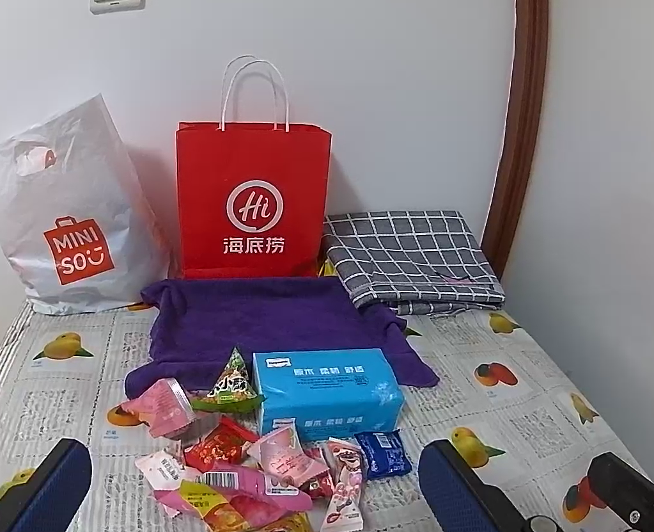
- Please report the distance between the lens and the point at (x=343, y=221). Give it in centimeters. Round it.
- around 76 centimeters
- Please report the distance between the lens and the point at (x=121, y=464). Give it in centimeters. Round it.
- around 32 centimeters
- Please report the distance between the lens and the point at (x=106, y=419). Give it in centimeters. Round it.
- around 36 centimeters
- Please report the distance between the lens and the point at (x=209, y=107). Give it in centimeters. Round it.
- around 60 centimeters
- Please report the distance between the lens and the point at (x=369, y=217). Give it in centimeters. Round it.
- around 78 centimeters
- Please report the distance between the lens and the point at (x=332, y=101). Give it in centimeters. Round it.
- around 67 centimeters
